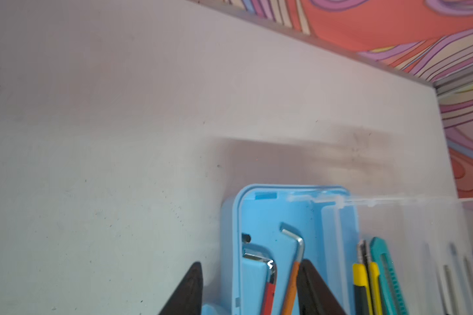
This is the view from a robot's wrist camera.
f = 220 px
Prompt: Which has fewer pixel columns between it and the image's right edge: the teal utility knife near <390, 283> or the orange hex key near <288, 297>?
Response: the teal utility knife

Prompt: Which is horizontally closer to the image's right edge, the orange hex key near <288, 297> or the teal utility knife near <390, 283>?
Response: the teal utility knife

